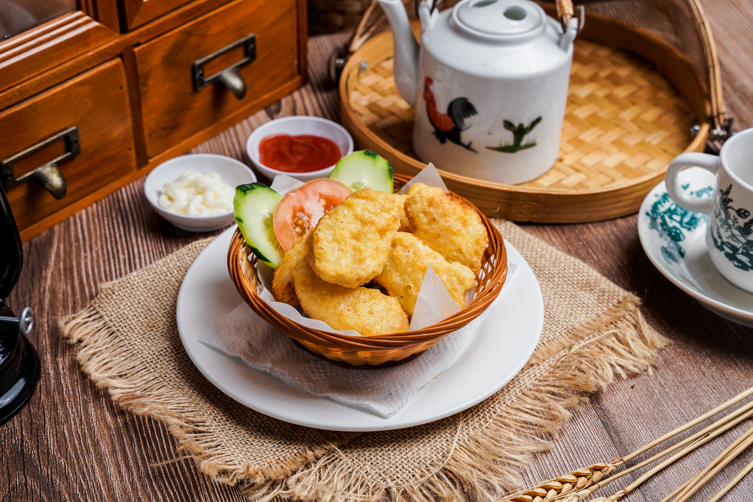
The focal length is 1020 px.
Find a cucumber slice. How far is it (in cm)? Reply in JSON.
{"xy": [258, 220], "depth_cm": 68.2}
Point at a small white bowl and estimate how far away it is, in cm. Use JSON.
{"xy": [202, 167], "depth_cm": 86.4}
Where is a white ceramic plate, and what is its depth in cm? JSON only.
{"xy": [330, 414], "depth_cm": 63.9}
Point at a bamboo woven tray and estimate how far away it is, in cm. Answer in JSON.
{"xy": [592, 132], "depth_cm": 93.1}
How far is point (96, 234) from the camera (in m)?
0.810
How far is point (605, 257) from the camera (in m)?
0.815
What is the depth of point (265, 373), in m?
0.665
